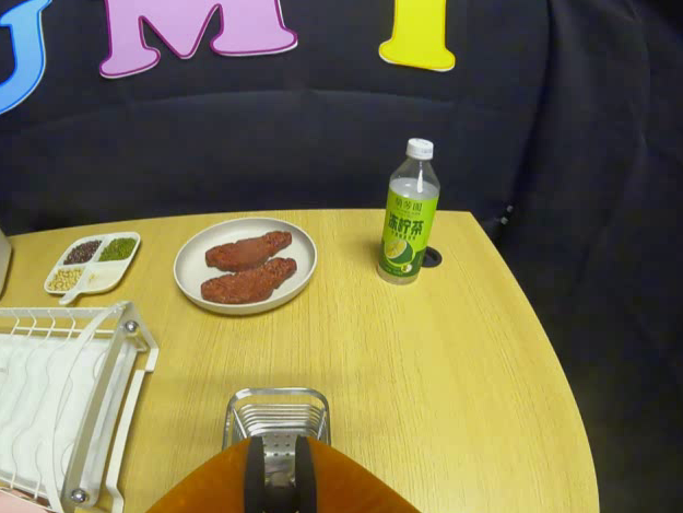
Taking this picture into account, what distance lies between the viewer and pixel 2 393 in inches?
10.01

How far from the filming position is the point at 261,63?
0.53m

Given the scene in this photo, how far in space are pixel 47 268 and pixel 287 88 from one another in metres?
0.56

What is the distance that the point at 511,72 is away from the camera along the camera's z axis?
1.994ft

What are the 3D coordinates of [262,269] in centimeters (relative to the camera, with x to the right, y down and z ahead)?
(-10.3, 1.9, 46.1)

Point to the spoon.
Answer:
[280,494]

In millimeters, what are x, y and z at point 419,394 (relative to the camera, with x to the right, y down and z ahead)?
(85, 158, 339)

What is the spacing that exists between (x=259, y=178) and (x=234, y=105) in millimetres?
173

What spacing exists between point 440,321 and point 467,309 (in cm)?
4.8

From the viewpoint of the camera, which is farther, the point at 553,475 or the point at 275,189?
the point at 275,189

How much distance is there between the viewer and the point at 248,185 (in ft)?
2.20

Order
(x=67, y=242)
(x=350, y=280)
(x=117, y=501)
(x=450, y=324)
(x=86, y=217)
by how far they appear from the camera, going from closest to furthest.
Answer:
1. (x=117, y=501)
2. (x=450, y=324)
3. (x=350, y=280)
4. (x=67, y=242)
5. (x=86, y=217)

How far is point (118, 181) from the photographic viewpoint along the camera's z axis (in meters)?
0.60

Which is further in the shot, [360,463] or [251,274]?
[251,274]

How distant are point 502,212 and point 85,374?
0.94 metres

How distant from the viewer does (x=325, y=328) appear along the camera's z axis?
1.334 ft

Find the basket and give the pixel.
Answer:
[279, 416]

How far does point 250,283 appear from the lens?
43.8cm

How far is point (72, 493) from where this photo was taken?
0.15 metres
